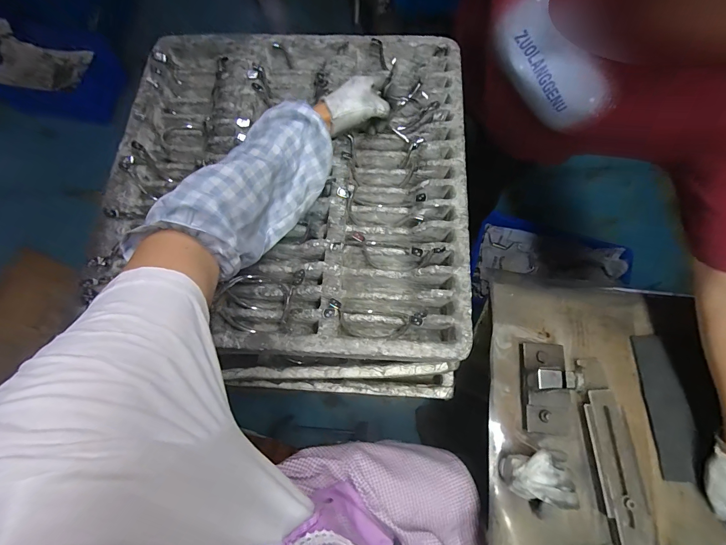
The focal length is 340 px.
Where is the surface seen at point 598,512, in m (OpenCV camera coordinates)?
(0.342, 0.349, 0.499)

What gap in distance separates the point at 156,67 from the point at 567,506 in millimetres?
933

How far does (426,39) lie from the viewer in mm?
597

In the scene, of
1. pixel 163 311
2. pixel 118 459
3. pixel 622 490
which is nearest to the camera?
pixel 118 459

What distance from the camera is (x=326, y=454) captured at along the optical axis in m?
0.57

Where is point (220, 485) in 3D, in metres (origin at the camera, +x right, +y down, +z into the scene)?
(-0.088, 0.132, 0.212)

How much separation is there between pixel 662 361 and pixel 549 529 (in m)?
0.31

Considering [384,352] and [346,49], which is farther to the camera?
[346,49]

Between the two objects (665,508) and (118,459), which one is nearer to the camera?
(118,459)

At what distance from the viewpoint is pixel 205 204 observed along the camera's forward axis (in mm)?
324

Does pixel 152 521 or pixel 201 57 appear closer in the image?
pixel 152 521

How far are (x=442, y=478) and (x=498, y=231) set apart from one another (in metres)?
0.95

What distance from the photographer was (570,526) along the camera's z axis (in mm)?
491

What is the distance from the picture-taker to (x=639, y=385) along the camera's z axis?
546mm

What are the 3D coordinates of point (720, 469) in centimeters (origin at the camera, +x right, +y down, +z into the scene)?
(47.8, 26.3, 45.8)

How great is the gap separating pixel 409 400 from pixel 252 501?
1150 mm

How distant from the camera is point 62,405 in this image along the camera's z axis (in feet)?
0.53

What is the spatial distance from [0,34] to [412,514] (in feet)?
9.28

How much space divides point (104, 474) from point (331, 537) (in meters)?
0.19

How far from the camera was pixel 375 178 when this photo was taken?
0.56m

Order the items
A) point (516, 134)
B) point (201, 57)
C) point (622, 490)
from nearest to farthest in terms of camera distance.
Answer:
point (622, 490), point (201, 57), point (516, 134)

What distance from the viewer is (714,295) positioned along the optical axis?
42.8 cm

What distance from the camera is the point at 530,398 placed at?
51.6 centimetres
